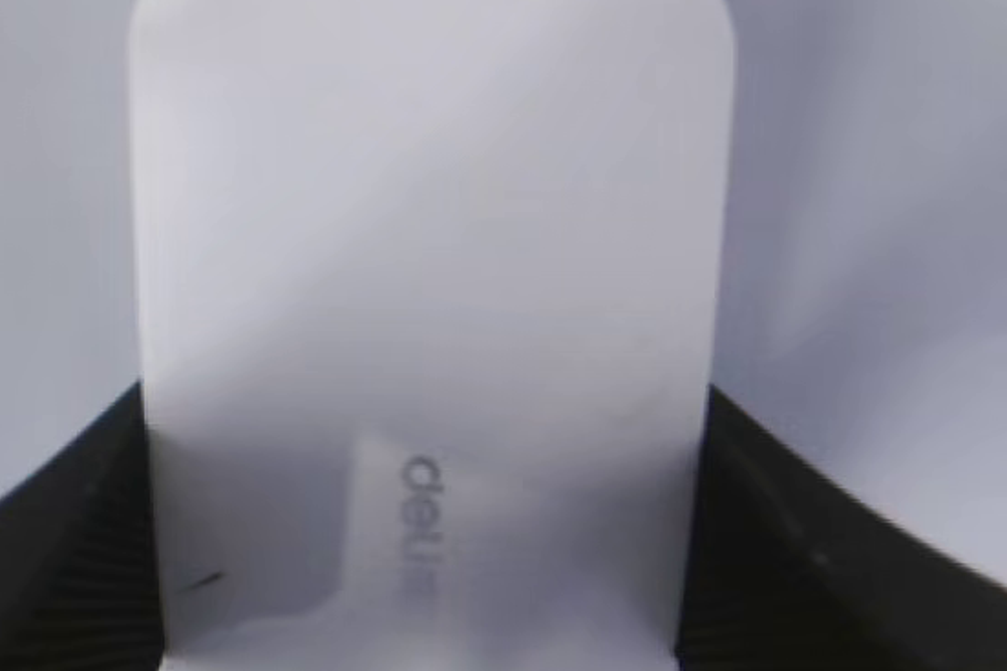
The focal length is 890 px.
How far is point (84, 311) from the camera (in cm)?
13.8
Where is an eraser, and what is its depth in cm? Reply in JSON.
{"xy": [423, 196], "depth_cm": 9.2}
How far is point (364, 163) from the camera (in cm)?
9.2
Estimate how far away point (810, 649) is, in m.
0.076
